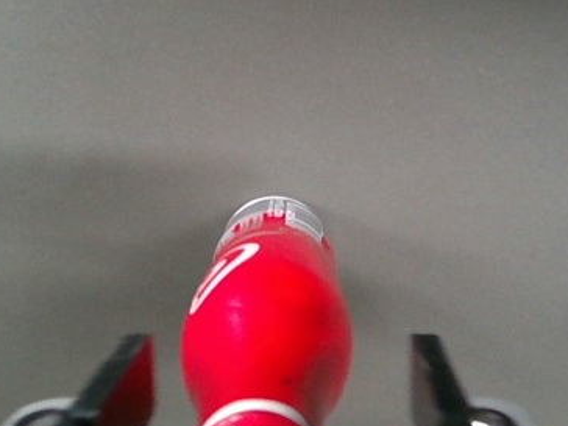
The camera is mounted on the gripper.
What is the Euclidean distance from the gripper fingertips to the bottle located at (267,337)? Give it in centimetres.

Around 1 cm.

